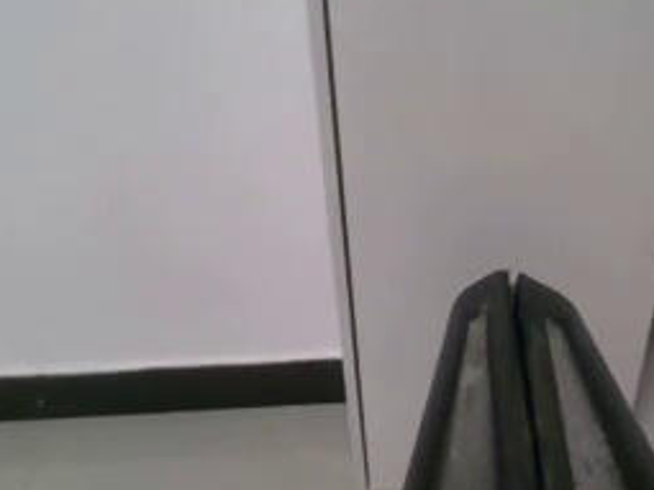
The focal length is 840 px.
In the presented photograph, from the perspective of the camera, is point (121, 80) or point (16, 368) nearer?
point (121, 80)

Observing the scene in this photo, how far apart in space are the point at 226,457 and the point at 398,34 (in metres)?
0.625

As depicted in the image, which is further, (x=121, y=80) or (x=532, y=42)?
(x=121, y=80)

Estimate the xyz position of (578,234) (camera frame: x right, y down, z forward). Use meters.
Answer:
(0.174, -0.007, 0.570)

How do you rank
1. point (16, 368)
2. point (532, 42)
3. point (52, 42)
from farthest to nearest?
point (16, 368) → point (52, 42) → point (532, 42)

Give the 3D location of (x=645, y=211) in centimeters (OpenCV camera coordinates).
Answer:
(21.9, -2.4, 56.0)

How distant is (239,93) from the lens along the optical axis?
0.804 meters

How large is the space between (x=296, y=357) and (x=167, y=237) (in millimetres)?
209

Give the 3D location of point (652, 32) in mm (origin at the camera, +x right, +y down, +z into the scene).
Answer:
(191, -125, 486)

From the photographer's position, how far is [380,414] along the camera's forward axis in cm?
66.5

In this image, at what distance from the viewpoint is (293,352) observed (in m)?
0.987

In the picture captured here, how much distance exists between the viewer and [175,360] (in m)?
0.996

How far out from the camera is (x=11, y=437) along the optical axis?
1.028 metres

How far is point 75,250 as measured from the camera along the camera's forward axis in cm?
91.1

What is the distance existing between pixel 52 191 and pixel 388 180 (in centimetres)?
45.0

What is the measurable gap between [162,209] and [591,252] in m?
0.461

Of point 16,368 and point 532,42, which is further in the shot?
point 16,368

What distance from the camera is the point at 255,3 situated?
755mm

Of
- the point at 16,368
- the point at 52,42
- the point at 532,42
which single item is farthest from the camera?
the point at 16,368

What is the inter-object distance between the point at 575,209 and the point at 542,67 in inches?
4.22

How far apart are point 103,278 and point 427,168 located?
0.502 m

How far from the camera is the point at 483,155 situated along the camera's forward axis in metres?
0.531

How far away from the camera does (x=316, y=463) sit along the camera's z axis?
953mm
